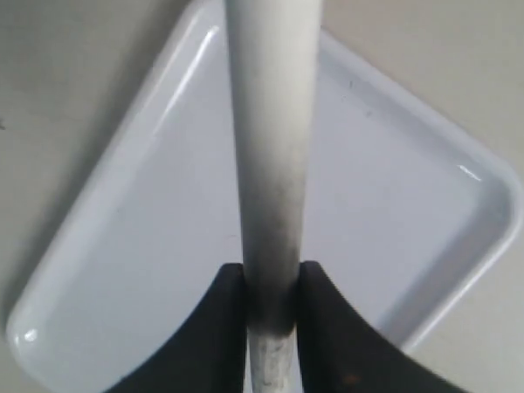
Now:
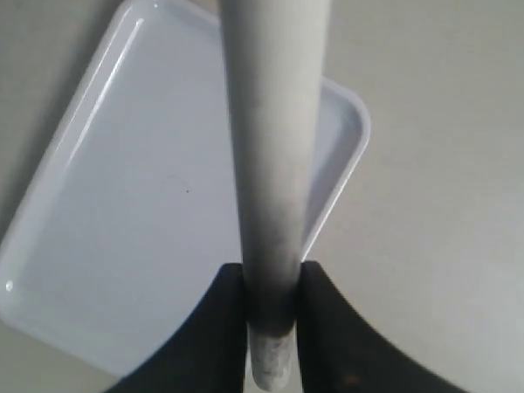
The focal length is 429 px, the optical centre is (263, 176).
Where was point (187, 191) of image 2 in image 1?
hidden
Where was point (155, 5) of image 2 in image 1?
hidden
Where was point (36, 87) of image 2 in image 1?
[81, 102]
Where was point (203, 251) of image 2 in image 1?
hidden
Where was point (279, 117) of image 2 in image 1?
moved
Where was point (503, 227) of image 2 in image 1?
out of view
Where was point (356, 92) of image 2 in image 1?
[507, 160]
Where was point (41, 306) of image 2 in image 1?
[63, 361]
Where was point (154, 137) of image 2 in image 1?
[217, 183]
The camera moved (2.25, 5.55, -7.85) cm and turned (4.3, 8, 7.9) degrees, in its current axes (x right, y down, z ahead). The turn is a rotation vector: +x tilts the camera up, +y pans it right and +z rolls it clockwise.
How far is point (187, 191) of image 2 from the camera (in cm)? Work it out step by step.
In image 1: hidden, so can't triangulate
Depth ≈ 31.4 cm
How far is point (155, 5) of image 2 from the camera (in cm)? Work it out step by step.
In image 1: hidden, so can't triangulate
Depth ≈ 29.9 cm
